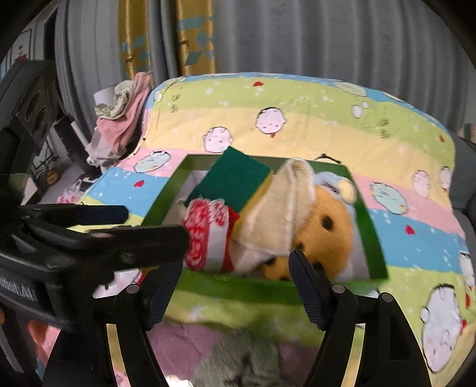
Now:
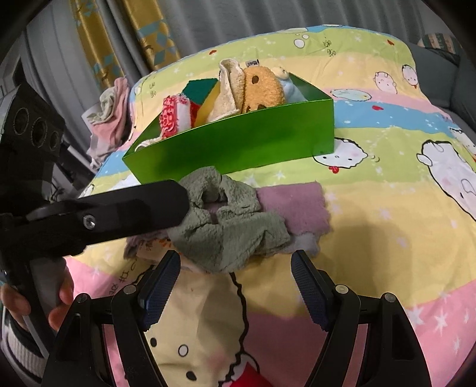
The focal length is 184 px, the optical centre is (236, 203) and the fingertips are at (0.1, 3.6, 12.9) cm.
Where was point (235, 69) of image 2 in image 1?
[306, 186]
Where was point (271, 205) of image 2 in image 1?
[287, 362]
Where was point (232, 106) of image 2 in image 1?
[286, 246]
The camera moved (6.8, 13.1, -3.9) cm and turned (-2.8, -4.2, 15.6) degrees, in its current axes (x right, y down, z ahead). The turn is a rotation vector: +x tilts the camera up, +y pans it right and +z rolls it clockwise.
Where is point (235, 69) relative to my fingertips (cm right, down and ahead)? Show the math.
Match in image 1: (306, 186)
Lens distortion: too large to triangulate
Depth ≈ 18.9 cm
Right of the camera ≈ -0.1 cm
Down from the camera ≈ -17.1 cm
Offset = (right, down, depth) − fingertips = (-0.1, -17.1, 18.9) − (0.1, 3.6, 12.9) = (-0.2, -20.7, 6.0) cm
Is that point where the fingertips would close? no
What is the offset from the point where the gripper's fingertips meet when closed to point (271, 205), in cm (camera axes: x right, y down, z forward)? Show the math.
Match in image 1: (287, 362)
Lens distortion: too large to triangulate
Depth ≈ 16.0 cm
Right of the camera = (x − centre x) × depth ÷ focal length = (271 − 236) × 16.0 ÷ 184 = 3.0 cm
Down from the camera = (y − centre y) × depth ÷ focal length = (205 − 203) × 16.0 ÷ 184 = 0.2 cm
Offset = (right, down, depth) − fingertips = (3.0, 0.2, 16.0) − (0.1, 3.6, 12.9) = (2.9, -3.4, 3.1) cm
Is that point where the fingertips would close? no
